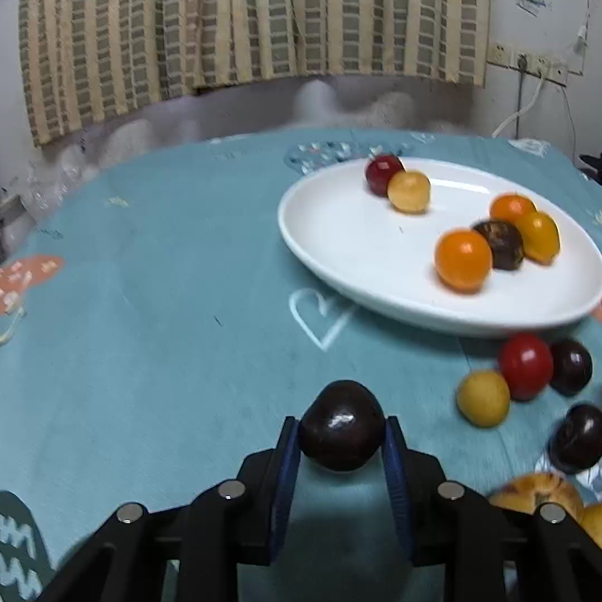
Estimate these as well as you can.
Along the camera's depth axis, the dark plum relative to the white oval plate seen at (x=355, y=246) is closer.
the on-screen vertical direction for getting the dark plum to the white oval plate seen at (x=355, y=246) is up
